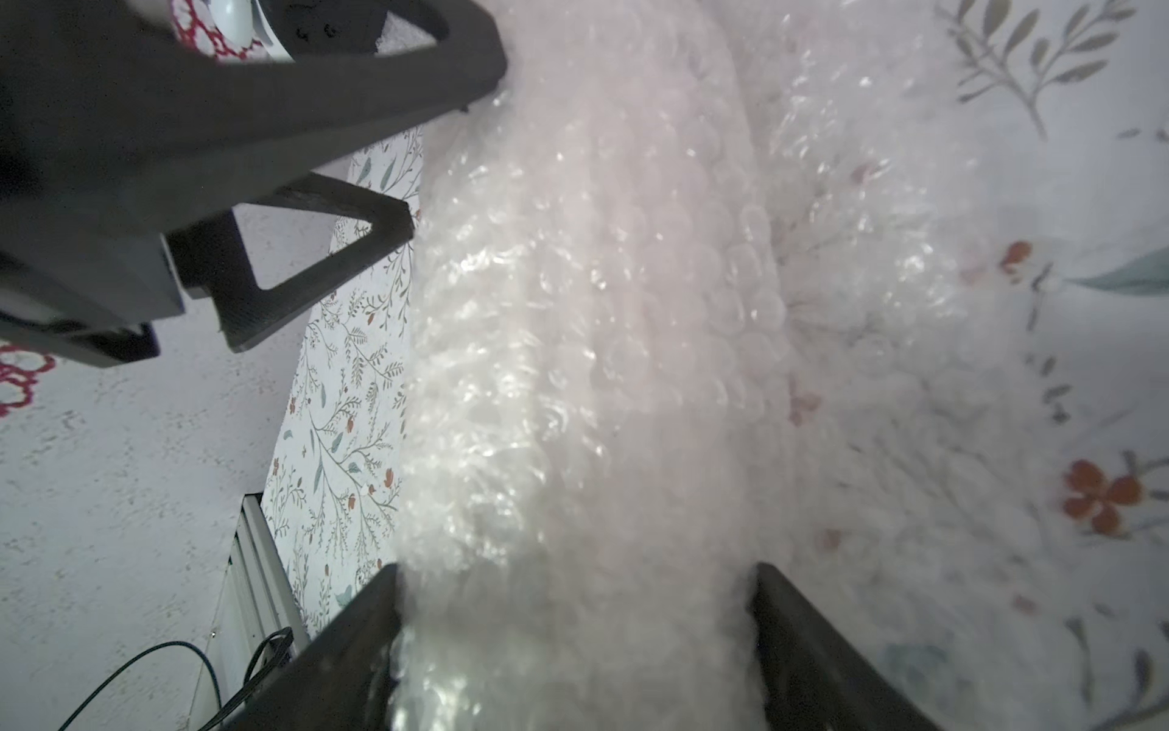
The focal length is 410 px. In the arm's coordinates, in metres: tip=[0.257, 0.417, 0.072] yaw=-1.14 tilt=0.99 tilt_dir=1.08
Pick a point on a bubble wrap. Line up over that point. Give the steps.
Bubble wrap: at (542, 473)
Going straight down, the gripper lands at: (693, 560)
Error right in the picture: about 0.013 m (measured in the arm's xy plane; from this camera angle, the point appears left of the landing spot)
Error up in the picture: about 0.025 m
Picture right, in the arm's axes = (cos(yaw), sin(yaw)) = (cos(-1.14), sin(-1.14)) = (0.418, -0.909)
Picture up, in the arm's axes = (-sin(yaw), cos(yaw)) = (0.909, 0.418)
Move = error right * picture right + error up * picture up = 0.013 * (0.418, -0.909) + 0.025 * (0.909, 0.418) = (0.028, -0.001) m
New position = tip + move = (0.257, 0.417) + (0.028, -0.001) = (0.285, 0.416) m
Length of the move = sqrt(0.028^2 + (-0.001)^2) = 0.028 m
Lined up to begin with (within 0.02 m)? 0.028 >= 0.02, so no
